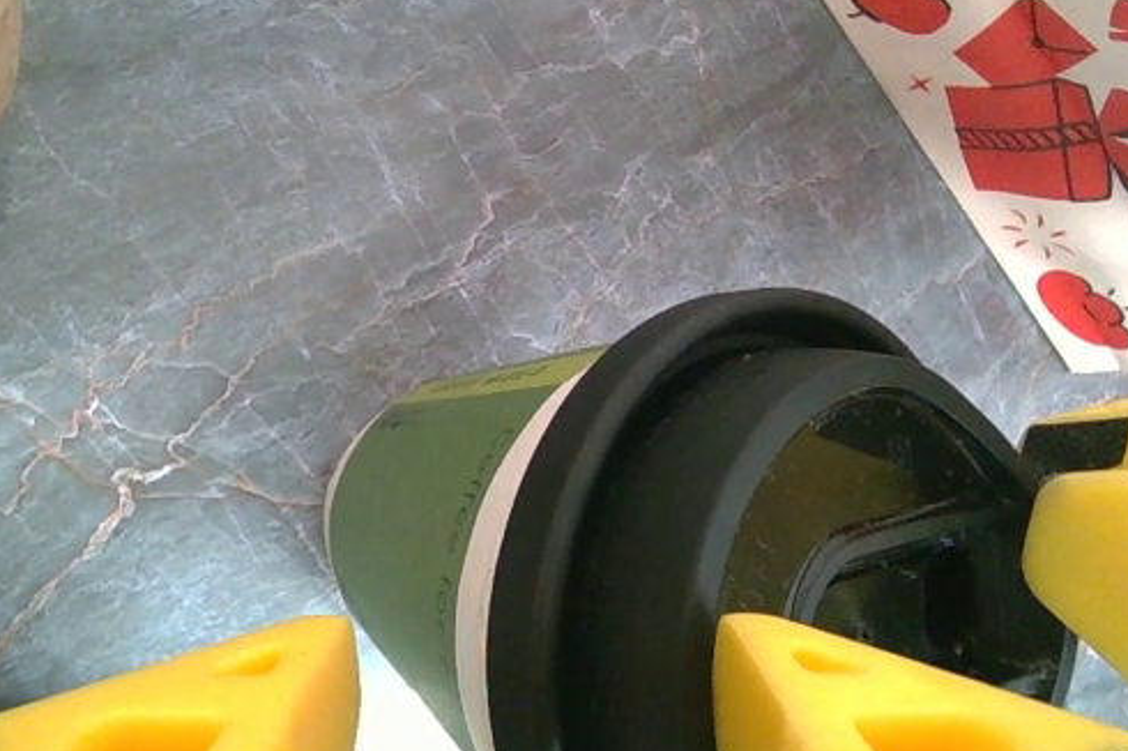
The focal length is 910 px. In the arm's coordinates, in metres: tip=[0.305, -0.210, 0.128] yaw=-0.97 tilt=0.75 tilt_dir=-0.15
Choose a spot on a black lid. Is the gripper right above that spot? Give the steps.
Black lid: pixel (620, 574)
Where the gripper would land: (508, 646)
Error right in the image ≈ 0.010 m
Error up in the image ≈ 0.008 m
Image right, in the arm's axes = (cos(yaw), sin(yaw)) = (cos(-0.97), sin(-0.97)) = (0.565, -0.825)
Image up, in the arm's axes = (-sin(yaw), cos(yaw)) = (0.825, 0.565)
Move = error right · image right + error up · image up = 0.010 · (0.565, -0.825) + 0.008 · (0.825, 0.565) = (0.012, -0.004) m
New position = tip + move = (0.305, -0.210) + (0.012, -0.004) = (0.317, -0.214) m
Distance to move = √(0.012² + (-0.004)²) = 0.013 m
Lined up (within 0.02 m)? 0.013 < 0.02, so yes
